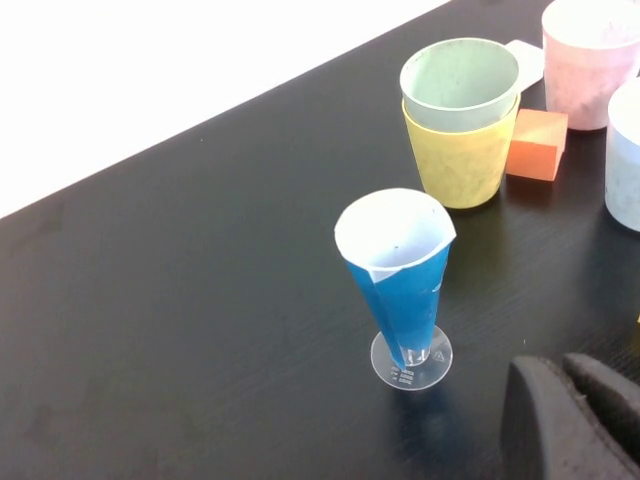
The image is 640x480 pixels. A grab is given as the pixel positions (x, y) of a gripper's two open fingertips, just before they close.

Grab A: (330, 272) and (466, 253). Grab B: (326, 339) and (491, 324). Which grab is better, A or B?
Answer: A

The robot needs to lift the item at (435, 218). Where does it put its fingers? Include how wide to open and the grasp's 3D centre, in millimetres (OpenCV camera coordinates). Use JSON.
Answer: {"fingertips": [[324, 272], [473, 254]], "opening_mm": 80, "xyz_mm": [41, 9, 326]}

